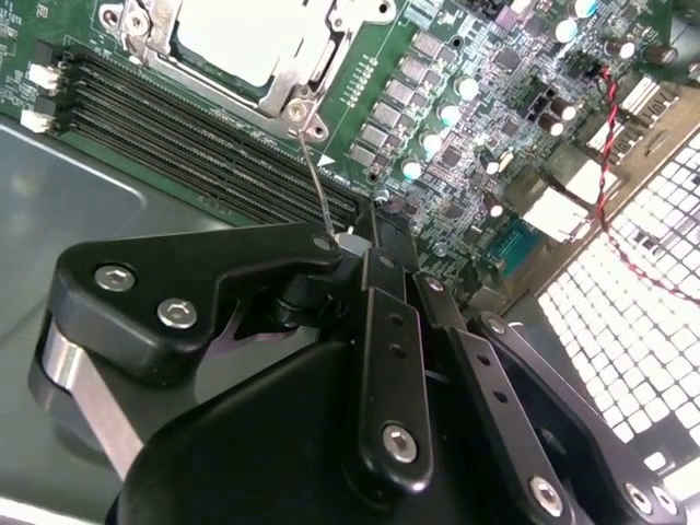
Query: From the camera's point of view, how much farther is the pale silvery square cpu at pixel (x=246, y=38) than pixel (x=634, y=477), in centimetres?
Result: 8.4 centimetres
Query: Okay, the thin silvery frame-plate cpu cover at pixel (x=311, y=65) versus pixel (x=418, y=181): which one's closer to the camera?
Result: the thin silvery frame-plate cpu cover at pixel (x=311, y=65)
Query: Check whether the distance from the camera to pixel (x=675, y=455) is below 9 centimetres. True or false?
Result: false
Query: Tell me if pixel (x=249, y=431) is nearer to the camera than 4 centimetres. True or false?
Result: false
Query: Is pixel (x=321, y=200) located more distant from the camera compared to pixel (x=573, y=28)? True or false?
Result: true
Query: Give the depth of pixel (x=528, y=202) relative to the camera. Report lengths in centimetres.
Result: 18.2 centimetres
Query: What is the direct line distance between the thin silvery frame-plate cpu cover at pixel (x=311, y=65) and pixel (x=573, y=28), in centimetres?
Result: 10.2 centimetres
